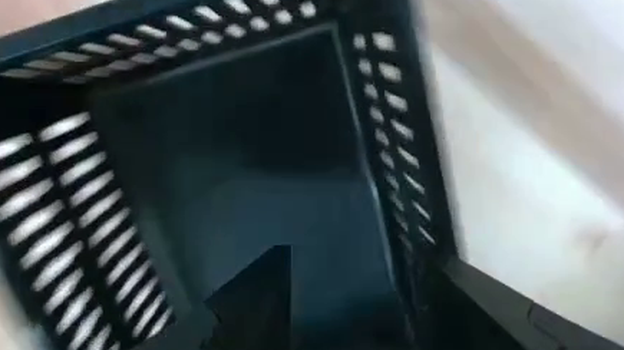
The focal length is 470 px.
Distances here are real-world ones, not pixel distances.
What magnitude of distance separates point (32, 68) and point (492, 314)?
0.355ft

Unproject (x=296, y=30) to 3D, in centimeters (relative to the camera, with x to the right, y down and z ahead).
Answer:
(-0.5, -4.2, 13.8)

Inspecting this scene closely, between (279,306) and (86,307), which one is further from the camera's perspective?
(86,307)

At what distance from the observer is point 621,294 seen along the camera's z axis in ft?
0.536

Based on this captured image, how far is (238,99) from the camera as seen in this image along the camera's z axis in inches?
5.79

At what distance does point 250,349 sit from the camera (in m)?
0.065

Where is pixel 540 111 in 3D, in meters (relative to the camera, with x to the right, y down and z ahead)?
(0.071, -0.020, 0.146)

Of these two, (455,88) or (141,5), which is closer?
(141,5)

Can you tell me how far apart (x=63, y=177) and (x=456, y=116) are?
0.123 meters

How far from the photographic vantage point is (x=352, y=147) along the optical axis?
15.0cm

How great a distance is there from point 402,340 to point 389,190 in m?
0.066

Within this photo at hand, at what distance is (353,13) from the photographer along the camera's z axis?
0.120 m

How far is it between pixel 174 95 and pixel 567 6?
0.397 ft

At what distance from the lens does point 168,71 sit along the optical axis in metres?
0.144

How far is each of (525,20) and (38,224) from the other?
0.151 m

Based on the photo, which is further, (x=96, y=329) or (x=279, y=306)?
(x=96, y=329)

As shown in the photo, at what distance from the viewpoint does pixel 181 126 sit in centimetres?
15.1

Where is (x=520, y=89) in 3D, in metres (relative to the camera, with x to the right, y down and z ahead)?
(0.064, -0.026, 0.144)

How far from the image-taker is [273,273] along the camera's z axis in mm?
86

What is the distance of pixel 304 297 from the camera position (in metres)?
0.171

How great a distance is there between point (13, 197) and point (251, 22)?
7.8 cm
